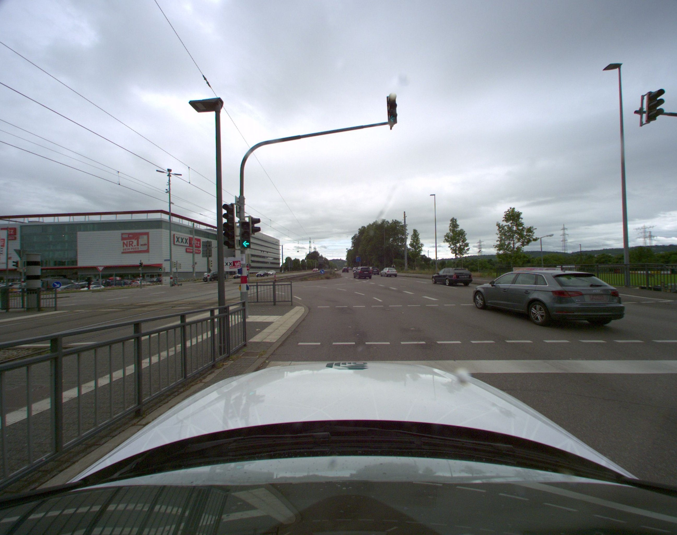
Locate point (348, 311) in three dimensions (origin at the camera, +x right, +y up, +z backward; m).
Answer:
(0.18, -1.62, -9.22)

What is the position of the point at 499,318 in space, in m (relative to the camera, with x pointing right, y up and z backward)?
(4.61, -1.53, -7.45)

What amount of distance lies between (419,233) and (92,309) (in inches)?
1777

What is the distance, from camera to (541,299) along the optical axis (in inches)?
255

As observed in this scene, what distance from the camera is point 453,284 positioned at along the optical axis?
19676mm

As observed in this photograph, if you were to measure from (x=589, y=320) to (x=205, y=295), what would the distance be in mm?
18076

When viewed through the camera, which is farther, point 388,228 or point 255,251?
point 388,228

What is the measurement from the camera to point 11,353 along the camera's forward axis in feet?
16.7

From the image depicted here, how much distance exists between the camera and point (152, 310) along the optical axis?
10070 mm

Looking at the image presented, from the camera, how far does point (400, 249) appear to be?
62127 mm

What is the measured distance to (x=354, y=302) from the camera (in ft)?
37.5

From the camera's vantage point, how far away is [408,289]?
56.4ft

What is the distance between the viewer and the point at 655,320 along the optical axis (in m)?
6.94

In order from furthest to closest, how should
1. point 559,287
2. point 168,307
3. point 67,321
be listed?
point 168,307 > point 67,321 > point 559,287

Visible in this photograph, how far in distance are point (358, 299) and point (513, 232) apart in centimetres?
2012

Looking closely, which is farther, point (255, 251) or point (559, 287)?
point (255, 251)

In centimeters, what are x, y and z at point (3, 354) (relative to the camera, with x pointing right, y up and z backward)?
(-677, -173, -504)

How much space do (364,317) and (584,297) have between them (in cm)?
537

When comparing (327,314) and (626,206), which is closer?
(327,314)

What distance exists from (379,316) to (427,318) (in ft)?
4.79

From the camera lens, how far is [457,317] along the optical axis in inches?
302

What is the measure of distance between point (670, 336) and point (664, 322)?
1.92 meters

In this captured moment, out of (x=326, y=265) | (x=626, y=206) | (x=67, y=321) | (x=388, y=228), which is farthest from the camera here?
(x=388, y=228)
